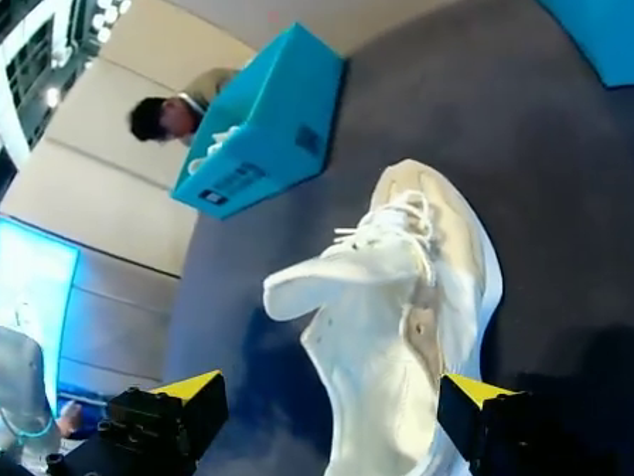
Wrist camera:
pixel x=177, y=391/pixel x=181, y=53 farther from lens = pixel x=181, y=53
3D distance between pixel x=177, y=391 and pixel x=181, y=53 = 2498mm
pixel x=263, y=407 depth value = 365mm
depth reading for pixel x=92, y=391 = 1372mm
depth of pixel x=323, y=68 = 501mm
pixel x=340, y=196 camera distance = 401mm
